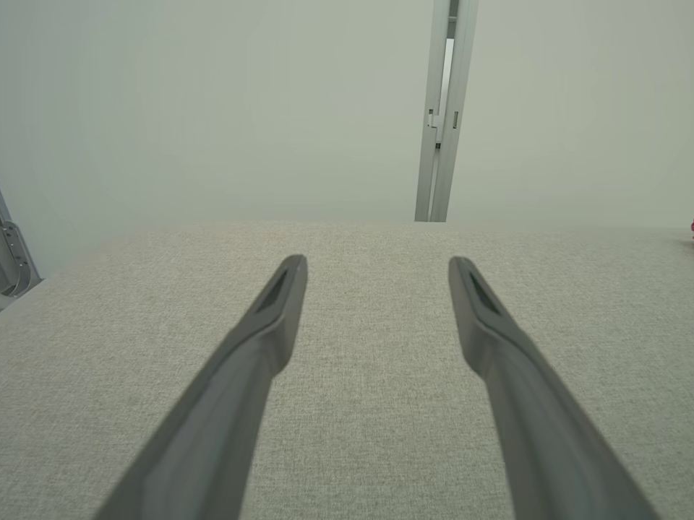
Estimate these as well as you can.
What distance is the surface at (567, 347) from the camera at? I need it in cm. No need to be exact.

About 29 centimeters.

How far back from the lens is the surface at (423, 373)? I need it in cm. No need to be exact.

About 27 centimeters.

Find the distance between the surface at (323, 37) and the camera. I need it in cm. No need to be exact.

About 68 centimeters.

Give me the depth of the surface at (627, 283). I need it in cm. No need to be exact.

About 37 centimeters.

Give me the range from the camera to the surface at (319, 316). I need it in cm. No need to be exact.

About 32 centimeters.

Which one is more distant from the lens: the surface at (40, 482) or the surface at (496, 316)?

The surface at (40, 482).

